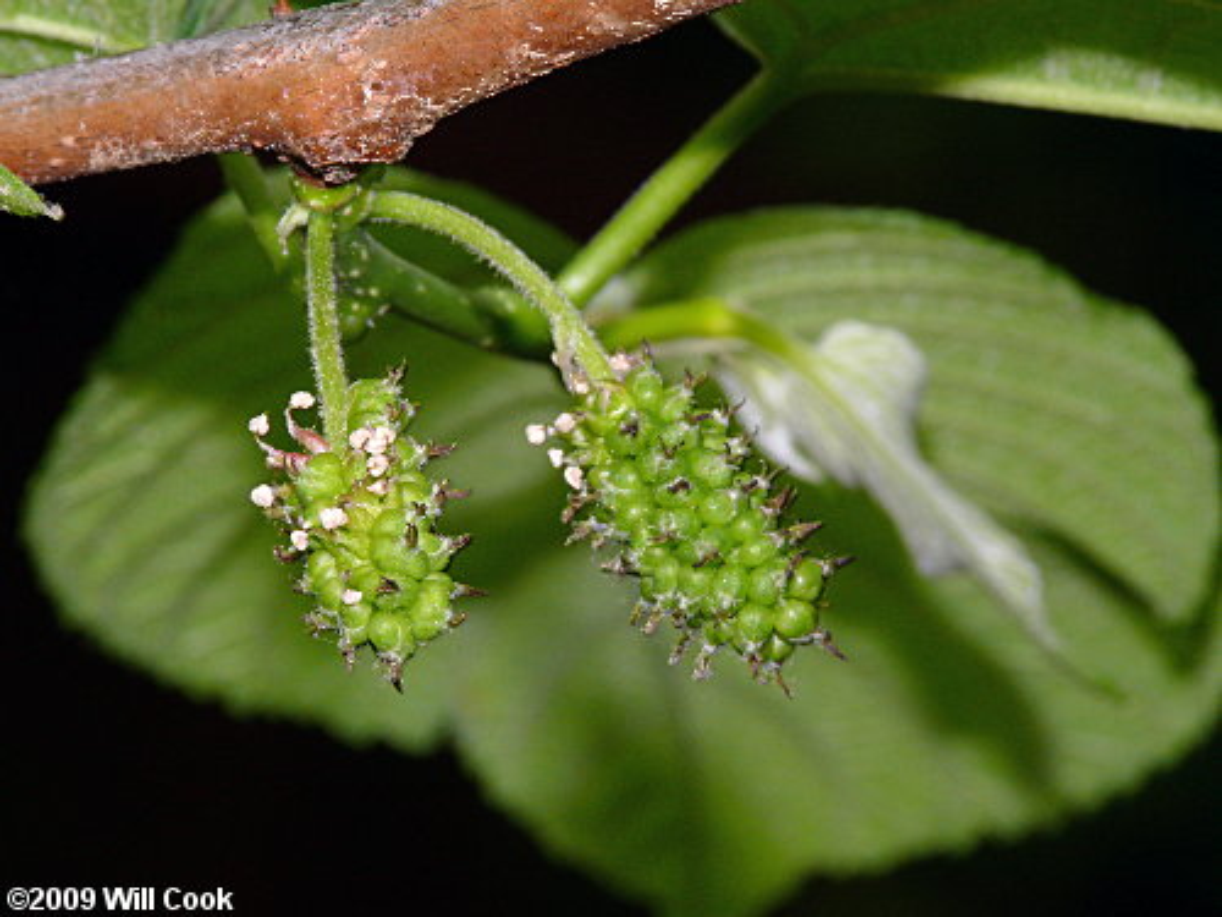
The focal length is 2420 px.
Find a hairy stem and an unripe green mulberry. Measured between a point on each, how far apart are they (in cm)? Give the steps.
Hairy stem: at (512, 270), depth ≈ 9.9 cm
Unripe green mulberry: at (687, 519), depth ≈ 9.7 cm
Gap across the image ≈ 1.2 cm
Depth gap = 9.9 - 9.7 = 0.2 cm
Total distance = sqrt(gap across the image^2 + depth gap^2) = sqrt(1.2^2 + 0.2^2) = 1.2 cm
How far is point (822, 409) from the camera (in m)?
0.12
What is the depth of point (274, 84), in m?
0.10
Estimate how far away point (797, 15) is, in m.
0.12
